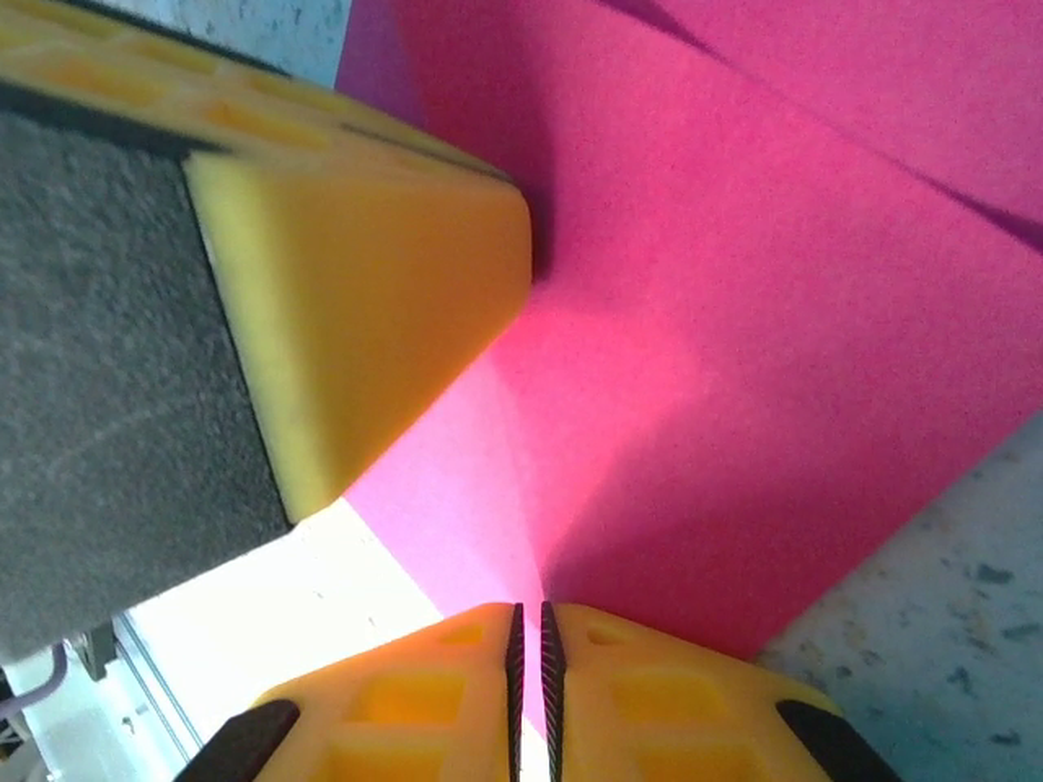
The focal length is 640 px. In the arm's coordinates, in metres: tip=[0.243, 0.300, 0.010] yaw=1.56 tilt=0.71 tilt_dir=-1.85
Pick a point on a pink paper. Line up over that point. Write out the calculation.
Pink paper: pixel (773, 341)
Going straight down, the gripper lands at: (544, 625)
Gap right in the picture ≈ 0.030 m
Gap up in the picture ≈ 0.046 m
Picture right, in the arm's axes = (cos(yaw), sin(yaw)) = (cos(1.56), sin(1.56)) = (0.011, 1.000)
Picture up, in the arm's axes = (-sin(yaw), cos(yaw)) = (-1.000, 0.011)
Move = gap right × picture right + gap up × picture up = 0.030 × (0.011, 1.000) + 0.046 × (-1.000, 0.011) = (-0.046, 0.031) m
New position = tip + move = (0.243, 0.300) + (-0.046, 0.031) = (0.197, 0.331) m
Length of the move = √((-0.046)² + 0.031²) = 0.055 m
Lined up before moving (within 0.02 m)? 0.055 ≥ 0.02, so no
